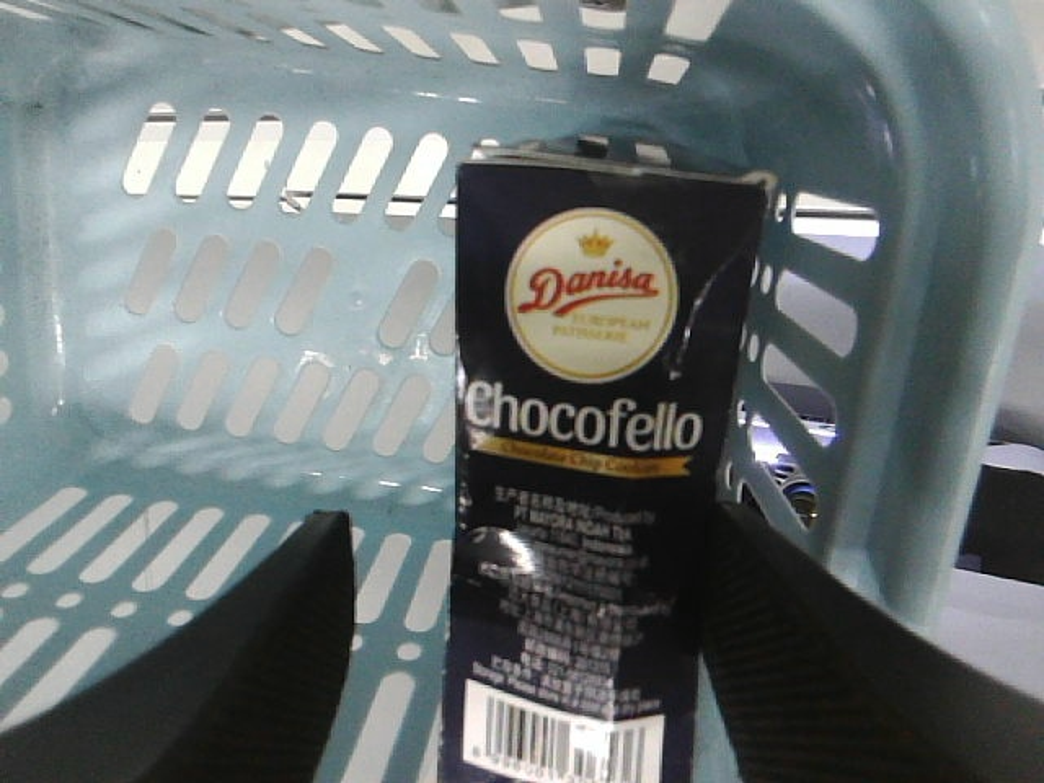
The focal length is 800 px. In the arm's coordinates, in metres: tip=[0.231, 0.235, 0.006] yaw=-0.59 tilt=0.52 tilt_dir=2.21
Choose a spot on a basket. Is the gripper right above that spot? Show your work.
Basket: at (225, 172)
Spot straight below the gripper: (523, 564)
Error right in the picture ≈ -0.159 m
Error up in the picture ≈ 0.060 m
Picture right, in the arm's axes = (cos(yaw), sin(yaw)) = (cos(-0.59), sin(-0.59)) = (0.831, -0.556)
Picture up, in the arm's axes = (-sin(yaw), cos(yaw)) = (0.556, 0.831)
Move = error right × picture right + error up × picture up = -0.159 × (0.831, -0.556) + 0.060 × (0.556, 0.831) = (-0.099, 0.138) m
Target = tip + move = (0.231, 0.235) + (-0.099, 0.138) = (0.132, 0.373) m
Length of the move = √((-0.099)² + 0.138²) = 0.170 m
Lined up (within 0.02 m)? 0.170 ≥ 0.02, so no
